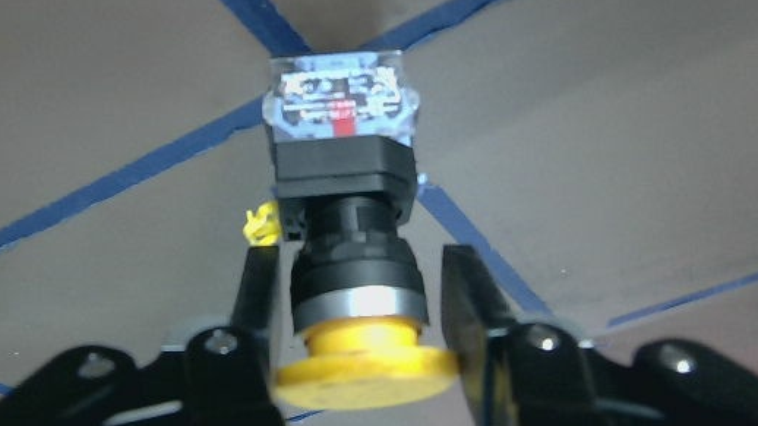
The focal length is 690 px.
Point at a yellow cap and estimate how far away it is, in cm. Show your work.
Pixel: (368, 362)
Opposite edges: (286, 366), (456, 359)
Size in the image = √((456 − 286)² + (366 − 359)²) = 170 px
Real size ≈ 3.3 cm
Distance from the camera = focal length × real size ÷ size in the image = 690 × 3.3 ÷ 170 = 13.4 cm
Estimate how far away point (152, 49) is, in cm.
17.8
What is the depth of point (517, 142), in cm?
22.2
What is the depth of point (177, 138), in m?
0.205
